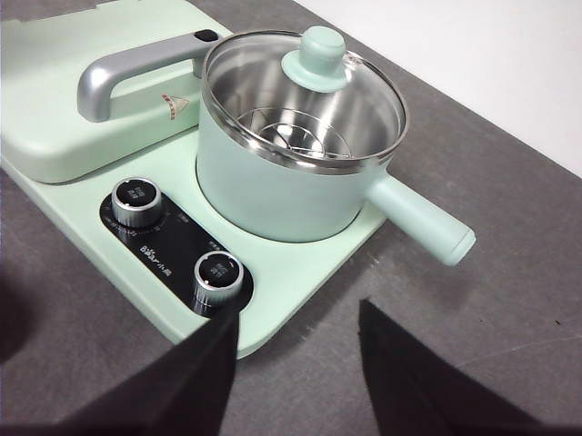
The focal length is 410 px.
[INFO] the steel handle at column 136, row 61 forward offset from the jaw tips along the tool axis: 22.4 centimeters.
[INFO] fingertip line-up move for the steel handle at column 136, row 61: 12.0 centimeters left, 6.9 centimeters up.
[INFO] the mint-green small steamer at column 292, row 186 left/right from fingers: 0.5 centimeters left.
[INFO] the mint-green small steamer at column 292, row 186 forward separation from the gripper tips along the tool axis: 16.0 centimeters.
